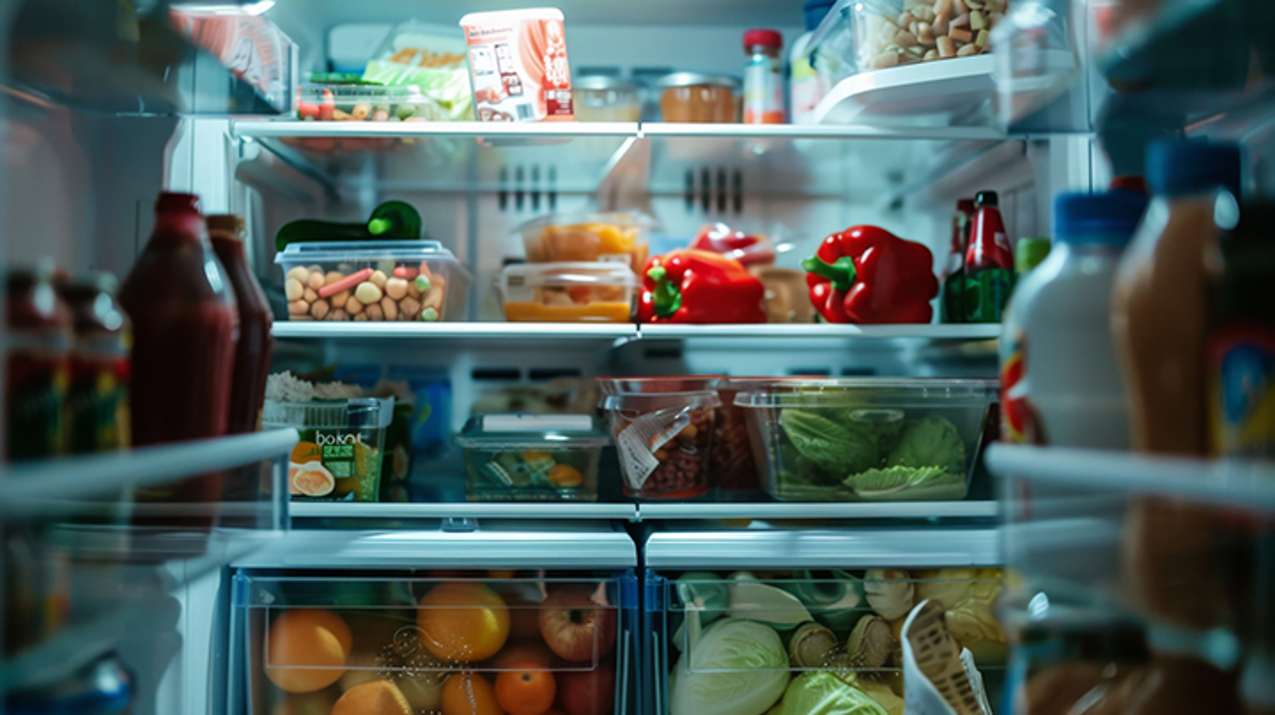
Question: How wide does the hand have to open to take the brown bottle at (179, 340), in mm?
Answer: 62 mm

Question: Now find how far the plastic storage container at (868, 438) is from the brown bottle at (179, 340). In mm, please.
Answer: 662 mm

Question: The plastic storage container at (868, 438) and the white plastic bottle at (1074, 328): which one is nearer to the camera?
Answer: the white plastic bottle

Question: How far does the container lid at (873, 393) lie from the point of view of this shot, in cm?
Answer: 110.2 cm

